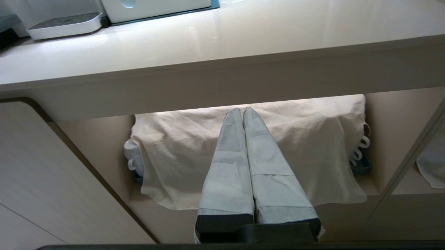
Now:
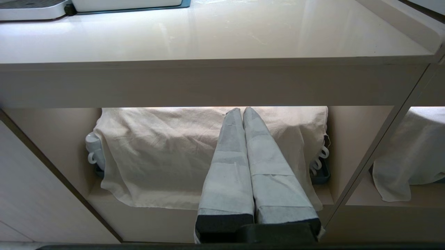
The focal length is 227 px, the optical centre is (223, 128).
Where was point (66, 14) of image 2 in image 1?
[102, 26]
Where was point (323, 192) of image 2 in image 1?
[366, 183]
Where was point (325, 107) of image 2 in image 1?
[362, 96]
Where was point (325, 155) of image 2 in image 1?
[366, 144]
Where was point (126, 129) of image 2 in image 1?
[161, 134]
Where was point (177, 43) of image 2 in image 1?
[222, 42]
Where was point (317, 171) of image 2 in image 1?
[357, 161]
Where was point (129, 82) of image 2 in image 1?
[179, 85]
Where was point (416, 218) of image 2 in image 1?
out of view
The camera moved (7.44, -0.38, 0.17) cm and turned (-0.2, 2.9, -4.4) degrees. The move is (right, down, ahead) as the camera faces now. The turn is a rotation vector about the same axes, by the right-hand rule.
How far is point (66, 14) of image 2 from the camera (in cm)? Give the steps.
Same point in image 1: (102, 26)
Lens distortion: small
Corrected for the turn = (102, 26) rotated by (0.2, -2.9, 4.4) degrees = (95, 12)
Shift in x = 95 − 66 = 29 px
Pixels from centre = 95 − 223 = -128 px
Depth = (focal length × move right − pixels from centre × move ahead) ÷ shift = (227 × 7.44 − (-128) × 0.17) ÷ 29 = (1688.88 − (-21.76)) ÷ 29 = 1710.64 ÷ 29 = 59.0 cm
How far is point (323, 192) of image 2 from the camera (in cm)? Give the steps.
Same point in image 1: (366, 183)
Lens distortion: small
Corrected for the turn = (366, 183) rotated by (0.2, -2.9, 4.4) degrees = (346, 191)
Shift in x = 346 − 323 = 23 px
Pixels from centre = 346 − 223 = 123 px
Depth = (focal length × move right − pixels from centre × move ahead) ÷ shift = (227 × 7.44 − 123 × 0.17) ÷ 23 = (1688.88 − 20.91) ÷ 23 = 1667.97 ÷ 23 = 72.5 cm
